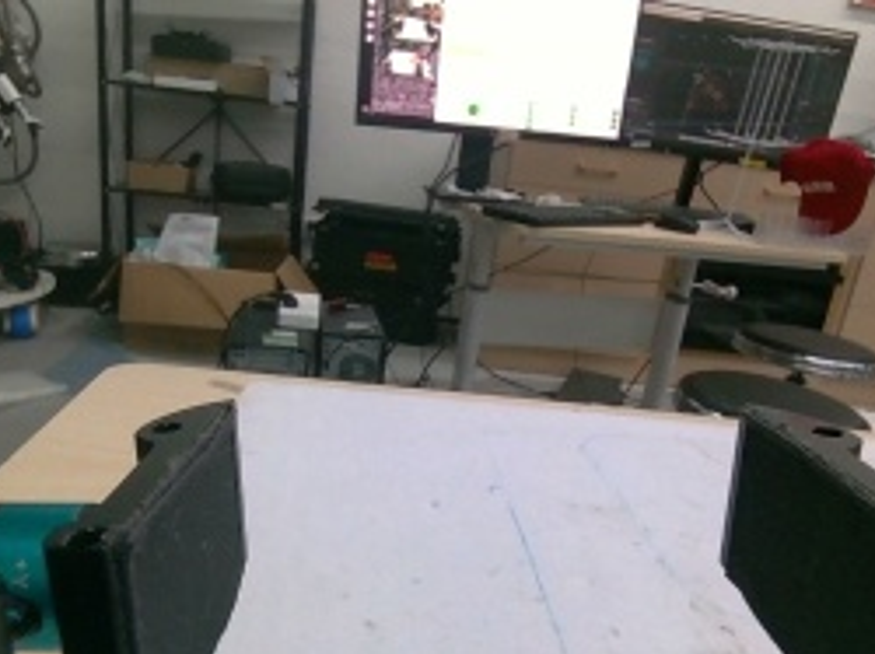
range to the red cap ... 5ft
